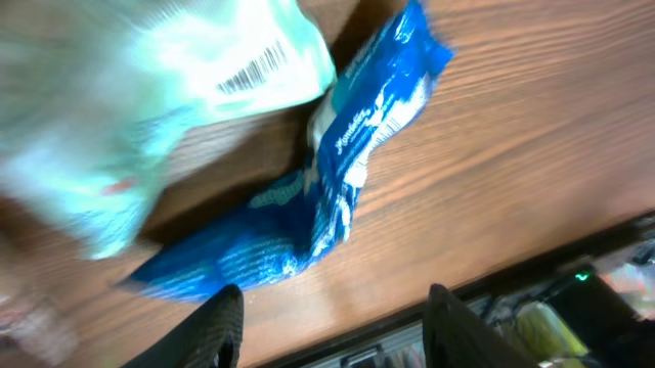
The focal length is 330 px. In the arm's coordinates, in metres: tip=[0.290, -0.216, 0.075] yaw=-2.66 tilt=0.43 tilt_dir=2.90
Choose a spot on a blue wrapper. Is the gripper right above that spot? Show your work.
Blue wrapper: pixel (273, 236)
Where the gripper would land: (269, 143)
Error right in the picture ≈ -0.008 m
Error up in the picture ≈ -0.025 m
Picture right, in the arm's axes = (cos(yaw), sin(yaw)) = (cos(-2.66), sin(-2.66)) = (-0.886, -0.463)
Picture up, in the arm's axes = (-sin(yaw), cos(yaw)) = (0.463, -0.886)
Move = error right * picture right + error up * picture up = -0.008 * (-0.886, -0.463) + (-0.025) * (0.463, -0.886) = (-0.004, 0.026) m
New position = tip + move = (0.290, -0.216) + (-0.004, 0.026) = (0.286, -0.190) m
Length of the move = sqrt((-0.004)^2 + 0.026^2) = 0.026 m
Lined up (within 0.02 m)? 0.026 >= 0.02, so no
